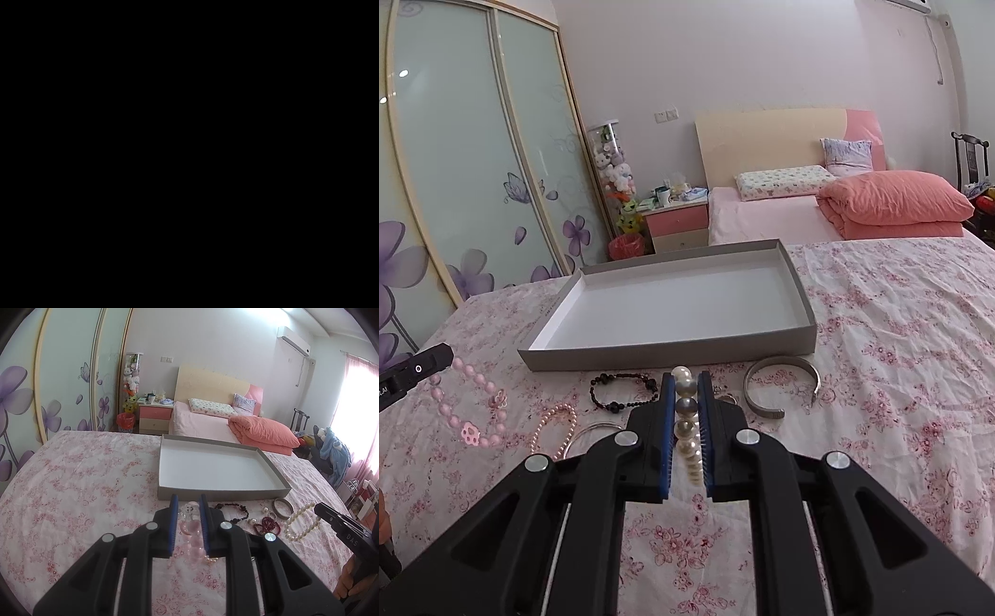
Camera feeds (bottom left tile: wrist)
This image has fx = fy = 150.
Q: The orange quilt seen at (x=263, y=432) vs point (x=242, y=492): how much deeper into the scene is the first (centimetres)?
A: roughly 90.6 centimetres
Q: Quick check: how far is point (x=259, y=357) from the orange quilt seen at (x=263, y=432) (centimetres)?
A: roughly 168.9 centimetres
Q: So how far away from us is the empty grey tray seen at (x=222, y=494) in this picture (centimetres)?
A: roughly 26.2 centimetres
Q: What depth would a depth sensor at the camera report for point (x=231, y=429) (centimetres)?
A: roughly 152.9 centimetres
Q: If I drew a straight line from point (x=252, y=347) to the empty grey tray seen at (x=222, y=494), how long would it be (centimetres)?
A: roughly 258.0 centimetres
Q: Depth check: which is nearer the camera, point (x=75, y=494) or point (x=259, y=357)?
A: point (x=75, y=494)
